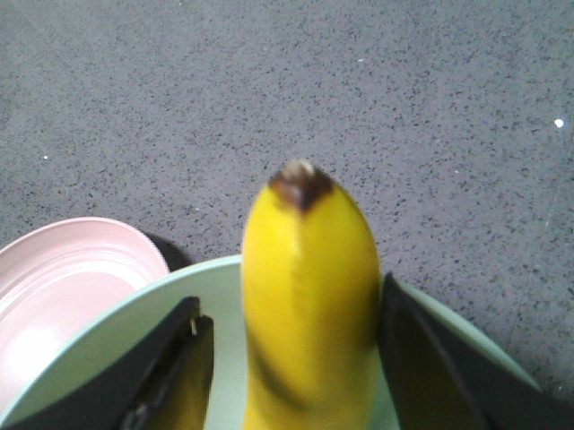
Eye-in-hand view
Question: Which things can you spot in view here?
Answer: A yellow banana-like object, a pale green dish, a pale pink dish, two dark gripper fingers and a grey speckled surface.

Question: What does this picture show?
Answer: A yellow, banana-like object with a brown tip stands between two dark gripper fingers, over a pale green dish on a grey speckled surface.

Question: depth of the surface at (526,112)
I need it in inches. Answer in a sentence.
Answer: The surface at (526,112) sits about 11.3 in away.

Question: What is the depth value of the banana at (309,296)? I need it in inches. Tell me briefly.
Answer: Somewhere near 4.2 in.

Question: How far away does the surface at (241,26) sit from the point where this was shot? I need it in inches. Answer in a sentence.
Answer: The depth is 17.5 in.

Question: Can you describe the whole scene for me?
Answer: A close-up view looks past two blurry dark gripper fingers at a yellow object with a brown tip, which looks like a banana. Behind it is a pale green round dish, with a pale pink round dish to the left. They rest on a dark grey speckled surface.

